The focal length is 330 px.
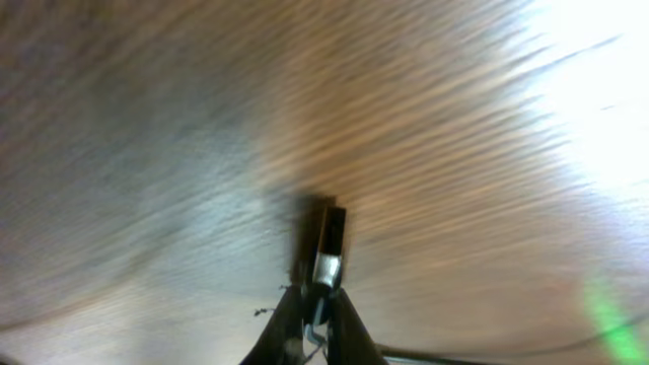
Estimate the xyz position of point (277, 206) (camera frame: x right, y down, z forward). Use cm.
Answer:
(-0.9, 0.5, 6.9)

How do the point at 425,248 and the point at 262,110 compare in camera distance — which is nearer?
the point at 262,110

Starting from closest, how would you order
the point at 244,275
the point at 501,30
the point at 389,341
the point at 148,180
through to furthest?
the point at 501,30 → the point at 148,180 → the point at 244,275 → the point at 389,341

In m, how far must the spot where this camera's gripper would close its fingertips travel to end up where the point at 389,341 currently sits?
0.049

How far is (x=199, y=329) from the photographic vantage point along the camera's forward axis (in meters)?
0.119

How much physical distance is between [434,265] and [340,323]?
3.2 centimetres

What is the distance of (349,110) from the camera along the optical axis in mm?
53

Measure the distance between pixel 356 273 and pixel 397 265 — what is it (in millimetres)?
11

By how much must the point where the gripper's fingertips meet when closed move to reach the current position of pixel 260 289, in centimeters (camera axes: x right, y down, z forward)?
(-1.8, -0.3, 0.2)

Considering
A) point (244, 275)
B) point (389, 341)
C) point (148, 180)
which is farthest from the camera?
point (389, 341)

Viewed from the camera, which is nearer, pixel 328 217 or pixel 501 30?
pixel 501 30

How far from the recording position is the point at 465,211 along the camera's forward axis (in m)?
0.070

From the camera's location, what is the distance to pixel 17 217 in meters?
0.073

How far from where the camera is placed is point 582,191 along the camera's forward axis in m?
0.066

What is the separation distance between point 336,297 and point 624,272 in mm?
79

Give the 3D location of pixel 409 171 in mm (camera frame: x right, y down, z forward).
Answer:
(16, -2, 62)

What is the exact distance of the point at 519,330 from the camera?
11.8 centimetres

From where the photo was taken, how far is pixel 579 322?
11.4 cm

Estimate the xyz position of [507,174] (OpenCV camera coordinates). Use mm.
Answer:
(35, -1, 63)

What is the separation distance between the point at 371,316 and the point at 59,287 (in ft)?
0.317

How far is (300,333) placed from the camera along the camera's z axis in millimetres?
67

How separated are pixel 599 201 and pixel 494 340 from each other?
0.081 metres

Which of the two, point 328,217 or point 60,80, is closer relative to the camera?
point 60,80

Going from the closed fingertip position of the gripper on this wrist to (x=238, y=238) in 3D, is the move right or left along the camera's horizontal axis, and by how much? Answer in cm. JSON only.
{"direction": "left", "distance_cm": 1.9}

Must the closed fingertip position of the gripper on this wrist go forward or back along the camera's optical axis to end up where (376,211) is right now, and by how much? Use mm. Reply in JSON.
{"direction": "back", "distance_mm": 24}

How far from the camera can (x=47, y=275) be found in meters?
0.092
